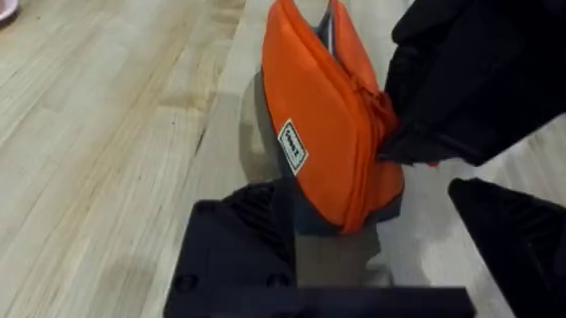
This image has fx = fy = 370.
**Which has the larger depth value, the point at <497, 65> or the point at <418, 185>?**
The point at <418, 185>

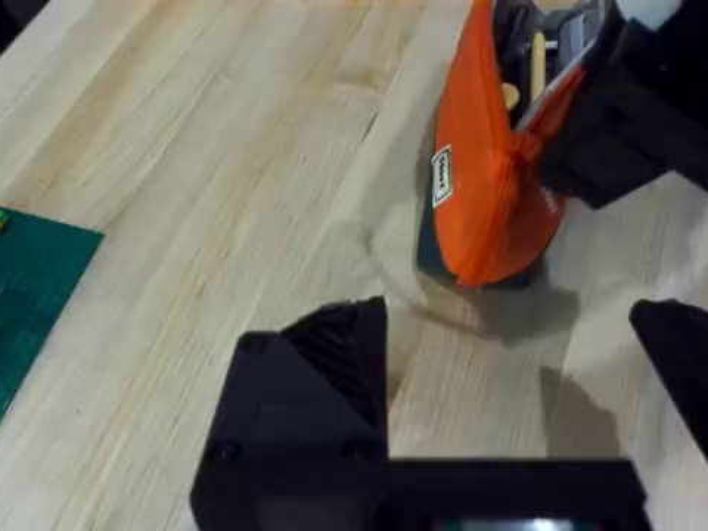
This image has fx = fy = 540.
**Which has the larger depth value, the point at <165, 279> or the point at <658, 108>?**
The point at <165, 279>

